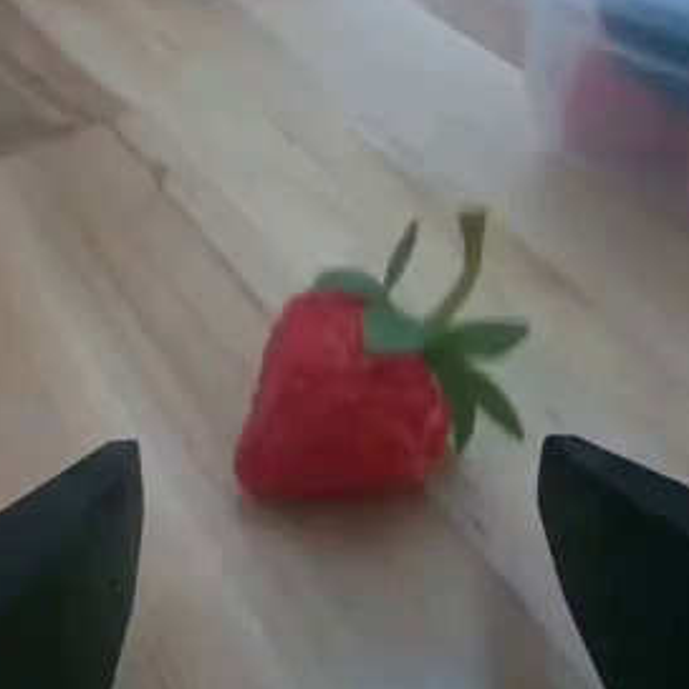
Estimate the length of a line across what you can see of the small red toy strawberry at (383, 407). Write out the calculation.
Actual size: about 3.6 cm
Edge pixels: (332, 271), (415, 491)
Apparent size = sqrt((415 - 332)^2 + (491 - 271)^2) = 235 px
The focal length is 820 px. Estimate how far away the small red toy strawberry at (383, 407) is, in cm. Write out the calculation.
Depth = focal length * actual size / apparent size = 820 * 3.6 / 235 = 12.6 cm
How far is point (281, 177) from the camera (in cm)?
18.6
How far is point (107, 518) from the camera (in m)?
0.087
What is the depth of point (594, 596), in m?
0.091
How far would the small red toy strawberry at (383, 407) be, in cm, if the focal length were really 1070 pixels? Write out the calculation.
Depth = focal length * actual size / apparent size = 1070 * 3.6 / 235 = 16.4 cm
